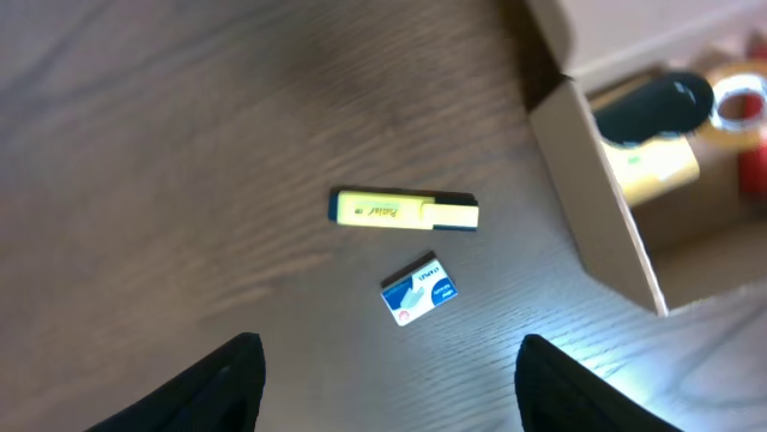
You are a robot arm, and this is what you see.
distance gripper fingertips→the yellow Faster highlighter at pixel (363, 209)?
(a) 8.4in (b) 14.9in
a
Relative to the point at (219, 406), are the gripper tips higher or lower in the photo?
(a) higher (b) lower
a
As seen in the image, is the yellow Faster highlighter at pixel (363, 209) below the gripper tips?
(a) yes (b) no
b
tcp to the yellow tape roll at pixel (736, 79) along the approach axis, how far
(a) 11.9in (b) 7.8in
b
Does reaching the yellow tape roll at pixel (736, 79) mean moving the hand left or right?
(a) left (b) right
b
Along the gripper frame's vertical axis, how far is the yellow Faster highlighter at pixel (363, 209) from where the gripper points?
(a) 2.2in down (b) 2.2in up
a
